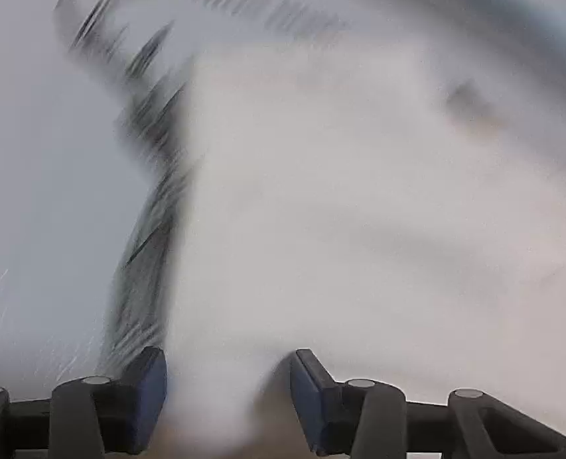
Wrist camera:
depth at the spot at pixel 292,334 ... 6.7 inches
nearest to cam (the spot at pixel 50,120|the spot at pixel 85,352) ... the spot at pixel 85,352
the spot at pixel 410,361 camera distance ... 7.3 inches
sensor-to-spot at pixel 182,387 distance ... 5.9 inches
